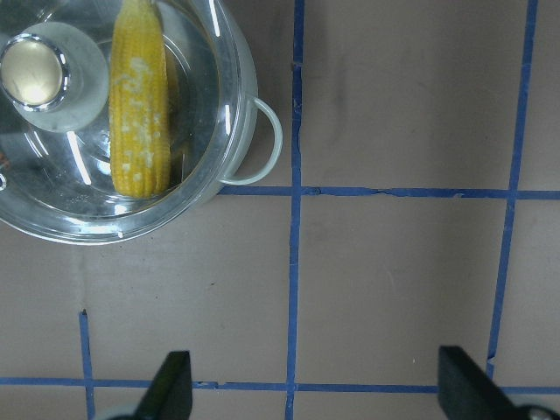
<question>Is pixel column 196, row 408 located more distant from the camera compared to the corn near column 141, row 122? Answer in JSON.</question>
<answer>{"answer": true}</answer>
<question>Tell me the distance from the viewpoint to pixel column 411, row 138. Report lengths in inches. Answer in JSON.</question>
<answer>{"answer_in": 17.2}</answer>
<question>What distance separates pixel column 228, row 352 from the camera (inches)? Answer in JSON.</question>
<answer>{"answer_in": 19.0}</answer>
<question>Taking 34 inches as the threshold, is pixel column 516, row 113 beyond it from the camera? Answer in JSON.</question>
<answer>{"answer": false}</answer>
